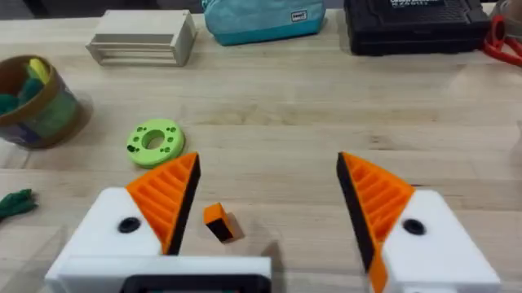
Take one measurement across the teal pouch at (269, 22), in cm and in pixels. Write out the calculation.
Physical span ≈ 22.9 cm
Edges: (206, 22), (321, 22)
Apparent span = 321 − 206 = 115 px
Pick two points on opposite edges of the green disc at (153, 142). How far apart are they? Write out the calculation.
Physical span ≈ 9.0 cm
Edges: (128, 154), (181, 129)
Apparent span = √((181 − 128)² + (154 − 129)²) = 59 px
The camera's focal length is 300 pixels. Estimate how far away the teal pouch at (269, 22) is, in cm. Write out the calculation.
Distance = focal length × physical span / apparent span = 300 × 22.9 / 115 = 59.7 cm
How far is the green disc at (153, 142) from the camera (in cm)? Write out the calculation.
Distance = focal length × physical span / apparent span = 300 × 9.0 / 59 = 45.8 cm
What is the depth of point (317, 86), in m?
0.538
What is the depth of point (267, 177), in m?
0.450
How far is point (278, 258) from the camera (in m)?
0.386
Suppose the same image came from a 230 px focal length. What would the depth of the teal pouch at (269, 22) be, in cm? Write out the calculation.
Distance = focal length × physical span / apparent span = 230 × 22.9 / 115 = 45.8 cm
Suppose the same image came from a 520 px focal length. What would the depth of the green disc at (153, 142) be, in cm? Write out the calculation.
Distance = focal length × physical span / apparent span = 520 × 9.0 / 59 = 79.3 cm
